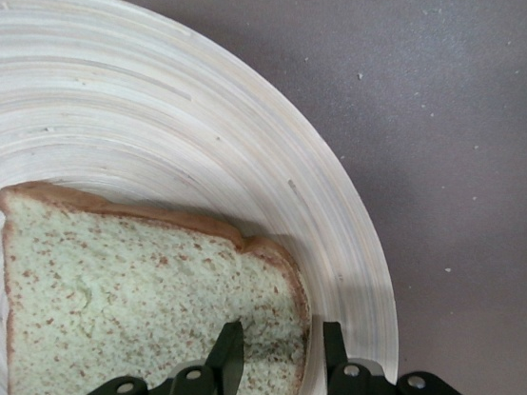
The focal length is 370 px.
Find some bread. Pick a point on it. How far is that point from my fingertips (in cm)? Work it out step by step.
Where the fingertips would meet: pixel (282, 342), depth ≈ 16.4 cm
Bread: pixel (121, 289), depth ≈ 16.0 cm
Ahead = object depth − fingertip depth = 16.0 − 16.4 = -0.4 cm
Right of the fingertips ≈ -7.0 cm
Down from the fingertips ≈ -2.4 cm
Total distance = √(ahead² + right² + down²) = √((-0.4)² + (-7.0)² + (-2.4)²) = 7.4 cm
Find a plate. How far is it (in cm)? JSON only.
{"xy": [127, 108], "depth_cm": 15.3}
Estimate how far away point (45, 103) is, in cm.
15.4
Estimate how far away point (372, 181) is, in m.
0.18
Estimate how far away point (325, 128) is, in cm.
17.9
